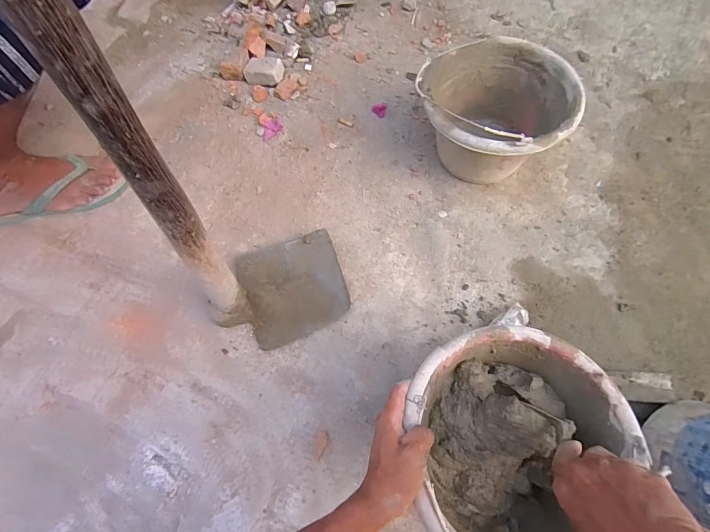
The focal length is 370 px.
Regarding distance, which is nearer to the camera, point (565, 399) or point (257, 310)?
point (565, 399)

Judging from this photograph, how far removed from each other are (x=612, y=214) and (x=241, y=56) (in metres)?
0.80

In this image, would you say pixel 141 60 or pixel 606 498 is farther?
pixel 141 60

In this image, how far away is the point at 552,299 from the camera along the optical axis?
61.3 centimetres

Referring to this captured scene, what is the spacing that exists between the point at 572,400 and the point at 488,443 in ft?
0.39

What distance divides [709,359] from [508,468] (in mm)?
381

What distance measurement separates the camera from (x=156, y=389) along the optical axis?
582 mm

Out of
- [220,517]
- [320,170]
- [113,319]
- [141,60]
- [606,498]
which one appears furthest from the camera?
[141,60]

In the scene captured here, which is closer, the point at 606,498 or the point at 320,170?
the point at 606,498

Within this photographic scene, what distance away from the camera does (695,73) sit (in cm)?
76.6

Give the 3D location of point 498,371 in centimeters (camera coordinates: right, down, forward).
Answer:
(18.5, 13.7, 48.1)

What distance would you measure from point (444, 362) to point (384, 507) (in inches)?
6.32

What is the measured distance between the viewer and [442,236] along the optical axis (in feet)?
2.17

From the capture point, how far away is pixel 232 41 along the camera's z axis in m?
0.84

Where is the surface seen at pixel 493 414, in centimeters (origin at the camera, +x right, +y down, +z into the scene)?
(15.3, 16.4, 41.3)

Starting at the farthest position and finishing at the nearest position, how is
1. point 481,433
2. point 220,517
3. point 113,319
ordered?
point 113,319 → point 220,517 → point 481,433

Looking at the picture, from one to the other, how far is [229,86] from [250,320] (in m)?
0.53

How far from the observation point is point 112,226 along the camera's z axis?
68.0 cm

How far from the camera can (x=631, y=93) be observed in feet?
2.55

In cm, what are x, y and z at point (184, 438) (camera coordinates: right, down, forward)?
(-25.5, 25.9, 55.8)

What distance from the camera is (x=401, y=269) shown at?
0.64 meters

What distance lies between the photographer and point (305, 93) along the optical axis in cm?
79.6

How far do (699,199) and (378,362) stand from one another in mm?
675
